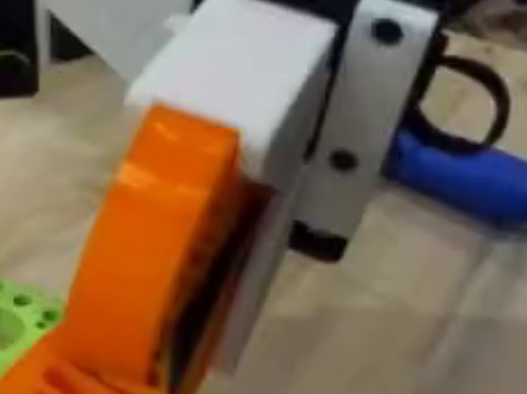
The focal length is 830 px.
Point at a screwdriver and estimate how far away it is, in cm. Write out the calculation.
Position in the image: (486, 184)
Edges: (474, 214), (498, 149)
Apparent size = √((498 - 474)² + (214 - 149)²) = 69 px
Actual size ≈ 4.7 cm
Distance from the camera = focal length × actual size / apparent size = 830 × 4.7 / 69 = 56.5 cm
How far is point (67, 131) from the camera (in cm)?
62.8
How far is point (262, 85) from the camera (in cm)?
16.5
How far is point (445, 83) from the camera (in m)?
0.799
